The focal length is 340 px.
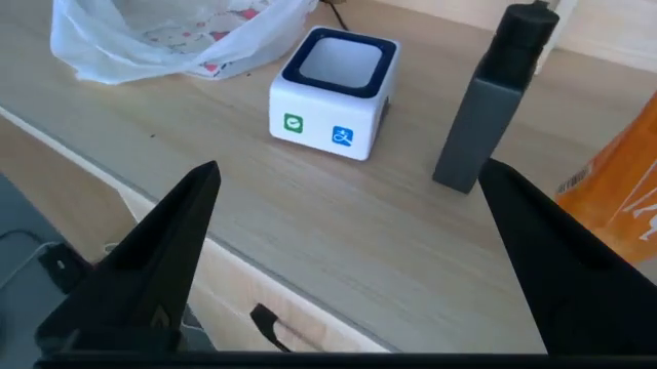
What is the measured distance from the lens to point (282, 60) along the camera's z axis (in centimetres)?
42.5

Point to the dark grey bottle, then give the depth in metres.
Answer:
[493, 103], 0.215 metres

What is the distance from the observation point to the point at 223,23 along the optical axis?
0.486m

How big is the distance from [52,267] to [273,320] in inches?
56.91

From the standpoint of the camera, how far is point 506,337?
8.24 inches

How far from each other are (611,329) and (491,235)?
7.98 inches

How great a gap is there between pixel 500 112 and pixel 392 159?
108 mm

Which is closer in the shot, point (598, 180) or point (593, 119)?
point (598, 180)

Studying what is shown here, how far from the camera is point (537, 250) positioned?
0.089 m

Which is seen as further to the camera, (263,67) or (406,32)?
(406,32)

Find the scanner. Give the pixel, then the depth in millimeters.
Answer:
[334,94], 270 millimeters

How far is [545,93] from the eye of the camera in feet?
1.260

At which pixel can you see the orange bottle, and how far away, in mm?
(621, 195), 196 mm

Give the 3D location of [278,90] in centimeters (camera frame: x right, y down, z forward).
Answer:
(-3.8, -8.1, 28.1)

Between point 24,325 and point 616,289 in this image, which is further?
point 24,325

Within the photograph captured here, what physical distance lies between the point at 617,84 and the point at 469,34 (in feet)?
0.636

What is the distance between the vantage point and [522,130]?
0.340 m

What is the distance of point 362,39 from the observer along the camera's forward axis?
1.051 feet

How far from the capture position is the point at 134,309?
6.6cm

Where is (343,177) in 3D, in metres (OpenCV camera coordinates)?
(0.017, -0.008, 0.293)
